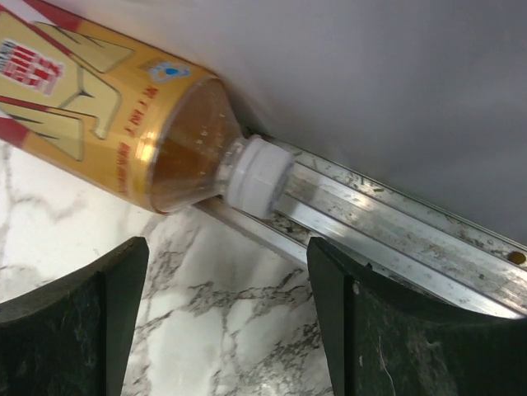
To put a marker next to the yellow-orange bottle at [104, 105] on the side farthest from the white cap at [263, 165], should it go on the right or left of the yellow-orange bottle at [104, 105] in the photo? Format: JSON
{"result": "left"}
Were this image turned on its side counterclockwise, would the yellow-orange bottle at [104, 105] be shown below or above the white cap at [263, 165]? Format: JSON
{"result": "below"}
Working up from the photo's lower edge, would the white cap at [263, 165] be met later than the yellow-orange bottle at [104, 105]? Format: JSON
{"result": "no"}
